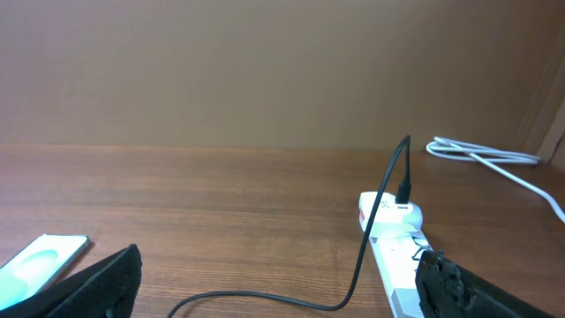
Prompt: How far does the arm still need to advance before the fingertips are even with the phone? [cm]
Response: The along-axis distance from the fingertips to the phone works out to 16.0 centimetres.

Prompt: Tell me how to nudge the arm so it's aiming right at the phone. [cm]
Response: Pointing the fingers straight at the phone calls for a shift of 27.5 centimetres left and 17.2 centimetres down.

